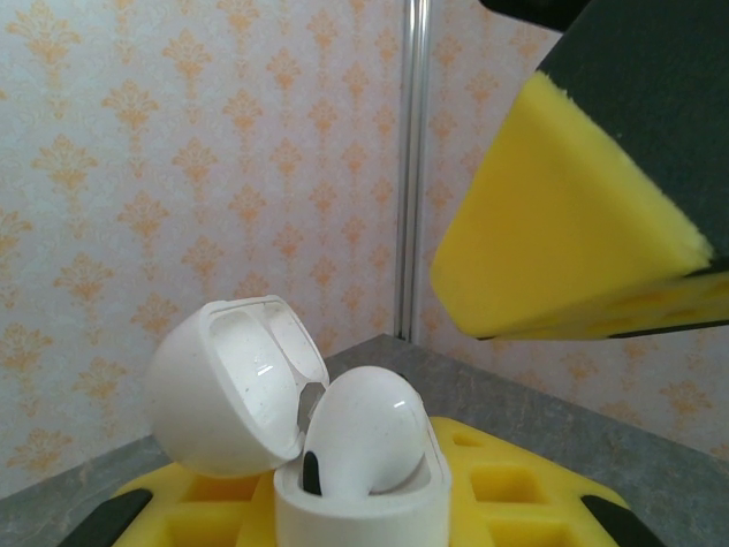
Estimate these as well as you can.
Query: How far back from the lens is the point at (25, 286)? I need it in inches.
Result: I'd say 18.0 in.
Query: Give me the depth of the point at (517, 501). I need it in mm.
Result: Roughly 66 mm from the viewpoint.
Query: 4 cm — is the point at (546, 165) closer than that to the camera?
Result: Nope.
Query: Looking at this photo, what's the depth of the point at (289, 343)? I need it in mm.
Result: It's about 87 mm away.
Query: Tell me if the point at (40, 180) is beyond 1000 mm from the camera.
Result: Nope.
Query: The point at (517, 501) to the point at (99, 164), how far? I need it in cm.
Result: Around 54.3 cm, point to point.
